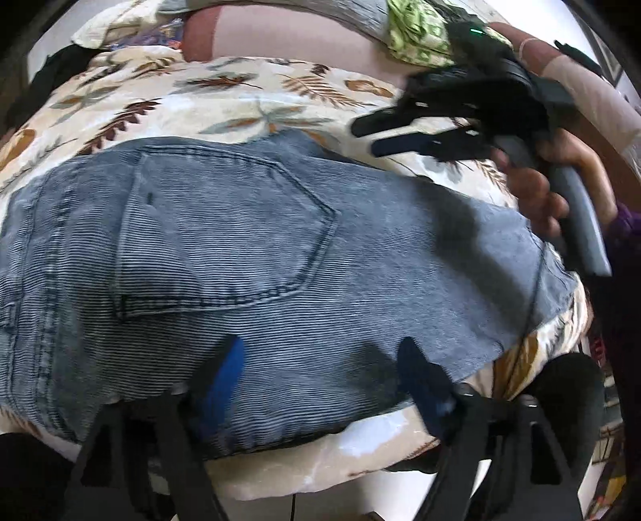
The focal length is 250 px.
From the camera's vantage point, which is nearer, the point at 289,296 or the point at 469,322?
the point at 289,296

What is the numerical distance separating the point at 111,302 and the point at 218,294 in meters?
0.053

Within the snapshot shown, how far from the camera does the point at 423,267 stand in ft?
0.558

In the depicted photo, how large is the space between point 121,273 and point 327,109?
1.116 ft

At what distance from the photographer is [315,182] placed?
167 millimetres

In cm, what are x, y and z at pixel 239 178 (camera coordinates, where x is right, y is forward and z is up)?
(-5.1, 14.3, 6.3)

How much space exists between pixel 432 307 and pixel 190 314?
14.6 centimetres

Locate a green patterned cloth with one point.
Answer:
(416, 36)

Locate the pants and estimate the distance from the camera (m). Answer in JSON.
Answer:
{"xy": [280, 256], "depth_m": 0.134}

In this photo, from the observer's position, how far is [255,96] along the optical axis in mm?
271

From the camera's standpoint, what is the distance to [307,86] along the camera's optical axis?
1.104ft

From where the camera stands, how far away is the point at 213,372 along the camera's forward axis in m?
0.076

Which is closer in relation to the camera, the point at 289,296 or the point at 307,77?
the point at 289,296

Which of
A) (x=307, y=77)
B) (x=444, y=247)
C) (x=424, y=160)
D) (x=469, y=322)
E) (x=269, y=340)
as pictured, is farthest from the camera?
(x=307, y=77)

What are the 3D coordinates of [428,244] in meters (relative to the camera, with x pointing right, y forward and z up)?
(0.088, 0.183, 0.025)

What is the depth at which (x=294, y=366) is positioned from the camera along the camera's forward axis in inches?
4.39

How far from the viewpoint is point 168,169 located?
4.61 inches

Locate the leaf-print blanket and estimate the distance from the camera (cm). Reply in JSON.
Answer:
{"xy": [192, 92], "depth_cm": 24.7}

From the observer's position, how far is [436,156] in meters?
0.191

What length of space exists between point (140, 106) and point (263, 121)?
18.6 centimetres
